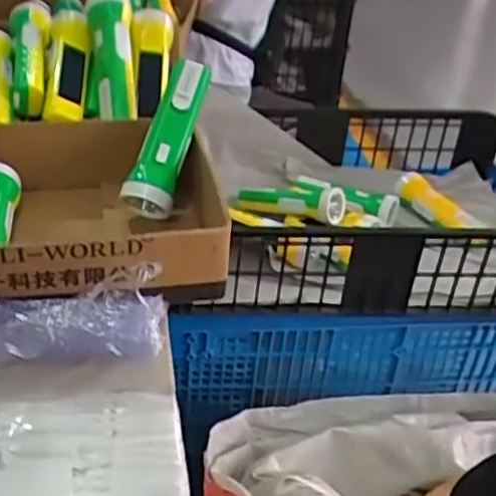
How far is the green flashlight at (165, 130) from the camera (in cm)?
67.9
